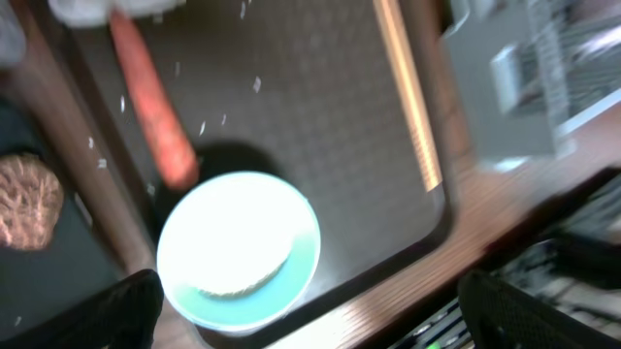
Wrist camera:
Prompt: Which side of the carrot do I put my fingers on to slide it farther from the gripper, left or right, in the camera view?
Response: Right.

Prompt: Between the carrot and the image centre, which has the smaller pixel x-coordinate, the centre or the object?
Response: The object.

